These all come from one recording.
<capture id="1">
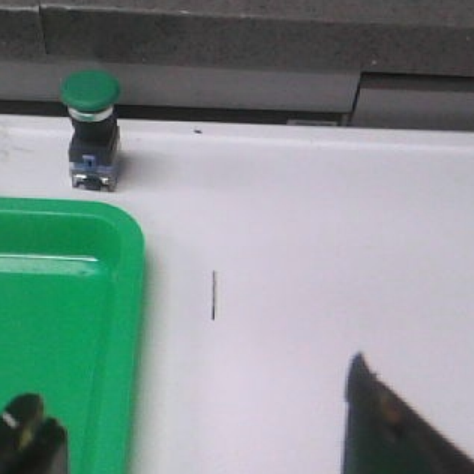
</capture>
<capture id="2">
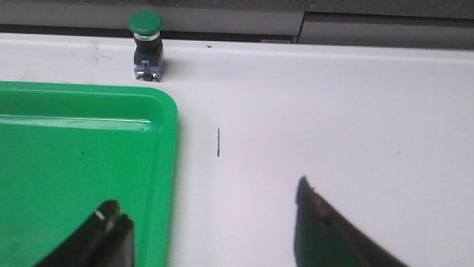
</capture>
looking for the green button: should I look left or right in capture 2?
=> left
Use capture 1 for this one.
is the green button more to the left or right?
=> left
